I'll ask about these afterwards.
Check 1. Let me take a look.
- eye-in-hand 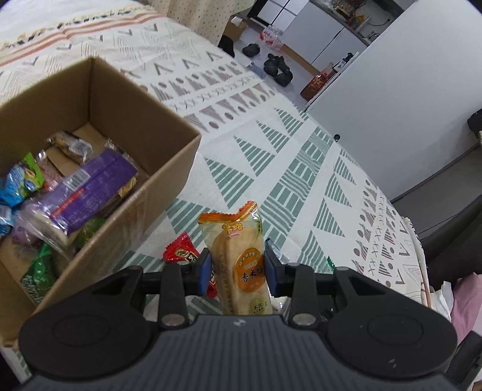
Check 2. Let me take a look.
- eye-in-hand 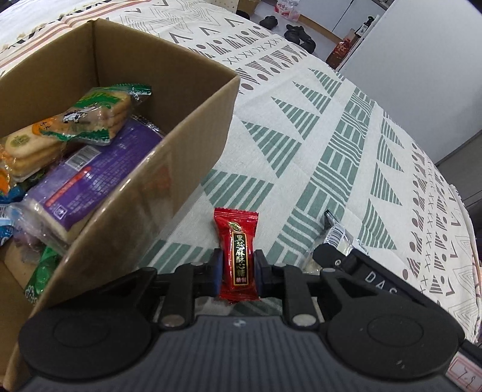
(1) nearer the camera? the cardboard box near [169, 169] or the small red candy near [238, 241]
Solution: the cardboard box
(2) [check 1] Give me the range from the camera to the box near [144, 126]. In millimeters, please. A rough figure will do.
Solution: 180 mm
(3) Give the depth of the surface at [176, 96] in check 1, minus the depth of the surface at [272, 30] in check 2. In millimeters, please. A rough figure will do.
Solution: -1078 mm
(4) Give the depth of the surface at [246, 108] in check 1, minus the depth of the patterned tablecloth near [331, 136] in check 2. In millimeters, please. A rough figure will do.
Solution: 118 mm
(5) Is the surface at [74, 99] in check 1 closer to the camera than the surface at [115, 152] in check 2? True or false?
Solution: false
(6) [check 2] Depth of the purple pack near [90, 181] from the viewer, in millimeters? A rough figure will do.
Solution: 105 mm
